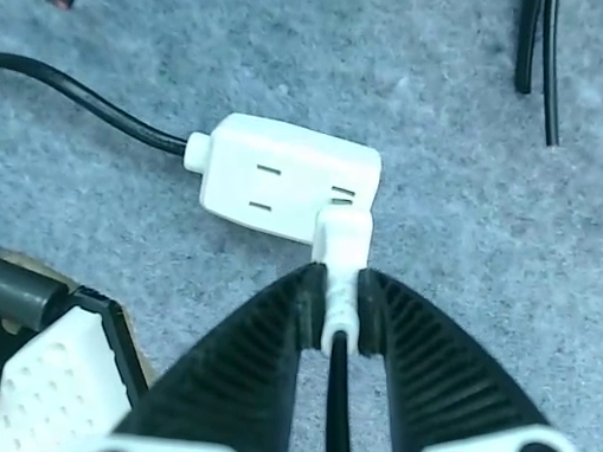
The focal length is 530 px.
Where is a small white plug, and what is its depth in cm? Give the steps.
Position in the image: (270, 172)
Edge pixels: (185, 152), (371, 204)
Apparent size = √((371 - 185)² + (204 - 152)²) = 193 px
True size ≈ 5.8 cm
Distance from the camera = focal length × true size / apparent size = 530 × 5.8 / 193 = 15.9 cm
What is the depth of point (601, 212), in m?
0.171
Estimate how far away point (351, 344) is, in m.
0.115
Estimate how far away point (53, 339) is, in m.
0.180
